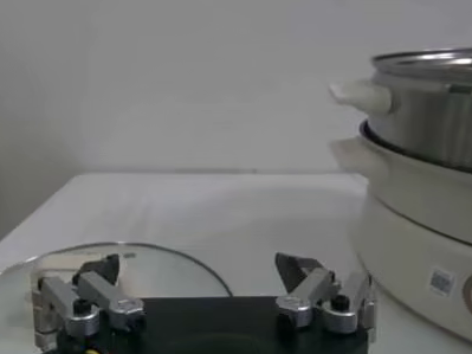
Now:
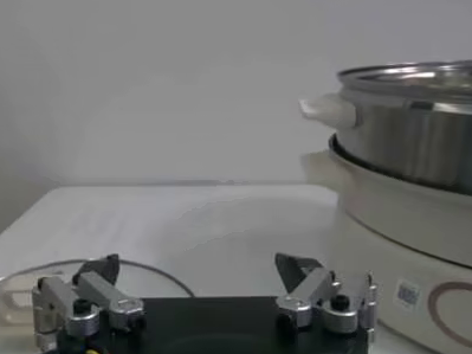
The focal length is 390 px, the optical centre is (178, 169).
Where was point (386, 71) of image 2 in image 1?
[423, 57]
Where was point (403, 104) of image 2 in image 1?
[442, 88]
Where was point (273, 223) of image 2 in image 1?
[298, 210]
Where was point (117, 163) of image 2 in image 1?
[141, 150]
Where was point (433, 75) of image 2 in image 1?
[471, 61]
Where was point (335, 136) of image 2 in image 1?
[366, 122]
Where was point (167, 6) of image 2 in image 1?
out of view
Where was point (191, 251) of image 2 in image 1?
[215, 237]
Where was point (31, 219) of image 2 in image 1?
[57, 203]
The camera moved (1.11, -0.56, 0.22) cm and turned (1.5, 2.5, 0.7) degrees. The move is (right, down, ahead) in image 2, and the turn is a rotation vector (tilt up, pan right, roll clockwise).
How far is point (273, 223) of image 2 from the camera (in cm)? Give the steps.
Same point in image 1: (298, 210)
Lens distortion: small
With the camera's turn undone = (298, 210) rotated by (-1.5, -2.5, -0.7) degrees = (280, 218)
Parallax in x = 280 - 273 = 7 px, too small to triangulate
Estimated depth ≈ 56.9 cm
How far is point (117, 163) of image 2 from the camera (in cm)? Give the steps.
Same point in image 1: (141, 150)
Lens distortion: small
With the camera's turn undone = (141, 150) rotated by (-1.5, -2.5, -0.7) degrees = (124, 161)
Parallax in x = 124 - 117 = 7 px, too small to triangulate
Estimated depth ≈ 73.6 cm
